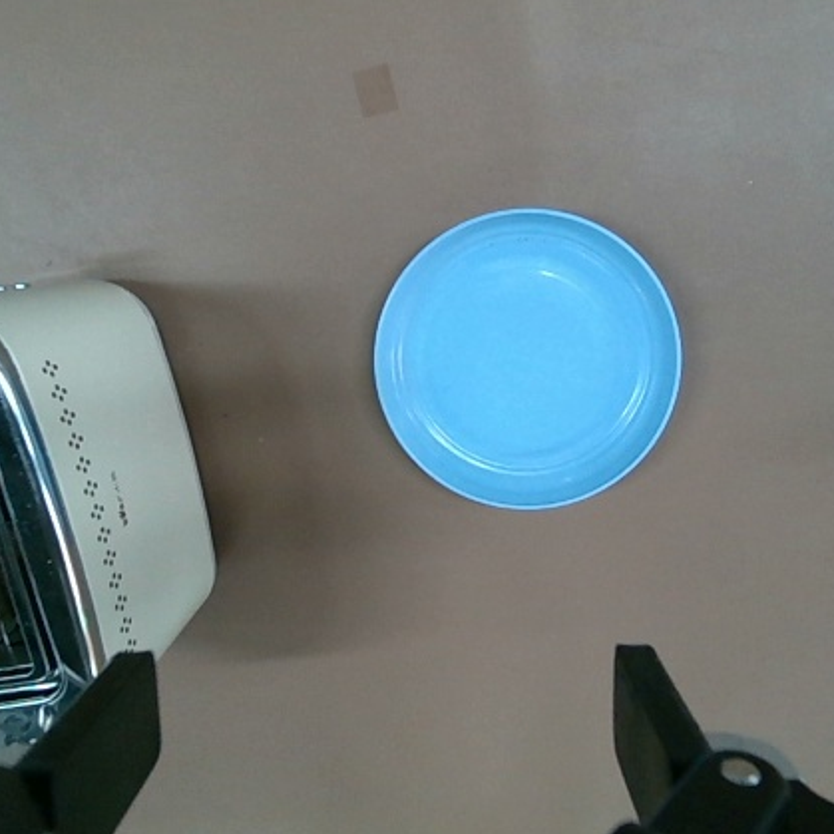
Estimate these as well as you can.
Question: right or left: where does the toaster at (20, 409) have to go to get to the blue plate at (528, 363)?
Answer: right

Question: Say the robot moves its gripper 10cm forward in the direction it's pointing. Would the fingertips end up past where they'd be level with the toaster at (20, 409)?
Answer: no

